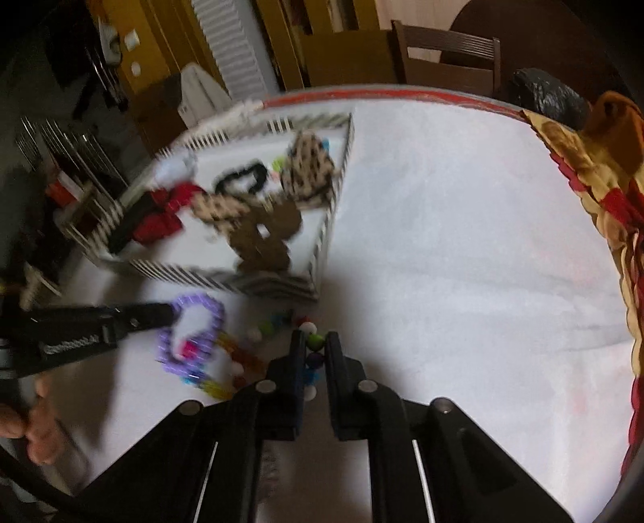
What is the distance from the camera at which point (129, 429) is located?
0.449 feet

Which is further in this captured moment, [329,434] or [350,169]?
[350,169]

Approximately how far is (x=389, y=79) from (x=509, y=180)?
758mm

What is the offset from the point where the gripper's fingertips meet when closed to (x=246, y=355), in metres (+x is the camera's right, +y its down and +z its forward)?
(-0.044, 0.017, 0.023)

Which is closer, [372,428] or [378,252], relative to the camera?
[372,428]

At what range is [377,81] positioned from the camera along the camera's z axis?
2.206ft

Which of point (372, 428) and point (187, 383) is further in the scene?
point (187, 383)

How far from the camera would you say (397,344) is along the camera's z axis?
0.464ft

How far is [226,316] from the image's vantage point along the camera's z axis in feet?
0.576

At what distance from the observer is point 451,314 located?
0.143 metres

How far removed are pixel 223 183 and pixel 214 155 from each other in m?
0.117

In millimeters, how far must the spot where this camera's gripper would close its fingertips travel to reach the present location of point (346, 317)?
37

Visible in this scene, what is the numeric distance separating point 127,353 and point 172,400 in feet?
0.257

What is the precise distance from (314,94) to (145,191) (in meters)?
0.380

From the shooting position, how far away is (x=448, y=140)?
9.72 inches

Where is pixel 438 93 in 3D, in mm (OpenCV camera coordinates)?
(256, -366, 345)

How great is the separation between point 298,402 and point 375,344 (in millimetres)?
85

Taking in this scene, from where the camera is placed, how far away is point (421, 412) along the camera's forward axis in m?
0.067

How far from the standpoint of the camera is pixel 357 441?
0.116m

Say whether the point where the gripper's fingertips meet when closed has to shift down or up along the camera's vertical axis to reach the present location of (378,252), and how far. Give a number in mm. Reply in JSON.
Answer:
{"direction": "up", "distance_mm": 54}

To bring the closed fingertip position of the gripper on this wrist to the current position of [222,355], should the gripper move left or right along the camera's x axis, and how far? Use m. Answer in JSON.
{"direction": "left", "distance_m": 0.064}

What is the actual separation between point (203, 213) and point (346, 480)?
230 millimetres

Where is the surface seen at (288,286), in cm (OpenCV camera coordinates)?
(-1.4, 0.7, 15.0)

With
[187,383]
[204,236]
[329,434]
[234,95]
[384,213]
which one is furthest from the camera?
[234,95]

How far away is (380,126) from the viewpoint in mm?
287

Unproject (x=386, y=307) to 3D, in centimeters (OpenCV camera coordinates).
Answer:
(5.0, 2.1, 15.6)

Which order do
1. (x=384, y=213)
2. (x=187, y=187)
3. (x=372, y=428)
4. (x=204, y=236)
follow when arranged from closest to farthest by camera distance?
(x=372, y=428), (x=384, y=213), (x=204, y=236), (x=187, y=187)
